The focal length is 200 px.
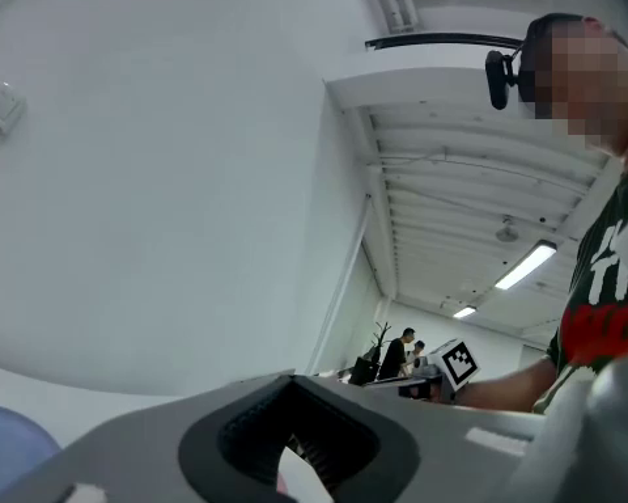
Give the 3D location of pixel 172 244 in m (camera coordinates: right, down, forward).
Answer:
(-0.412, -0.032, 0.498)

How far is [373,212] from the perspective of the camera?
2.192m

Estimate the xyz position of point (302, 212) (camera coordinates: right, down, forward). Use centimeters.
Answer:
(-5.8, -20.8, 106.1)

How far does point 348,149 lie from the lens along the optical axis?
4.778 feet

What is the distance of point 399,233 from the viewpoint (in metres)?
2.764

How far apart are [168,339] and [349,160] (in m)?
1.593

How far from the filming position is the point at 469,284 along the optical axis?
312.4 cm

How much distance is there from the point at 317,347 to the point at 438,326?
4.089m

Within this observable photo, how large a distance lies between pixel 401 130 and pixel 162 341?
6.430 ft

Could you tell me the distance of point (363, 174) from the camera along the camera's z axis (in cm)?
175.0

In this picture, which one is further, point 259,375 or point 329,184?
point 329,184

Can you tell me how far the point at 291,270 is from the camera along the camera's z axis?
3.439 feet

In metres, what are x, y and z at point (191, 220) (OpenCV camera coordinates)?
(-0.372, -0.104, 0.545)

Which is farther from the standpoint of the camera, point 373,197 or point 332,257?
point 373,197

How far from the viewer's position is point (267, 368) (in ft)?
3.224

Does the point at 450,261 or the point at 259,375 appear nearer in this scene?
the point at 259,375

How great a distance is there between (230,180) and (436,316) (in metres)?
5.215

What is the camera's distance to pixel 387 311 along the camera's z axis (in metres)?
4.608

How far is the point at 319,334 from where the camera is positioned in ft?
5.074

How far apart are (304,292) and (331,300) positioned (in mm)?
499

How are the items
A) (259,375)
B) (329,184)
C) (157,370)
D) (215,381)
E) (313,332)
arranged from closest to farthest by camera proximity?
(157,370)
(215,381)
(259,375)
(329,184)
(313,332)

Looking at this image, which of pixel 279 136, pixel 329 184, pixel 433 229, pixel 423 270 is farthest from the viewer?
pixel 423 270

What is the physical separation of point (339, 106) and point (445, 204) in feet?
4.843
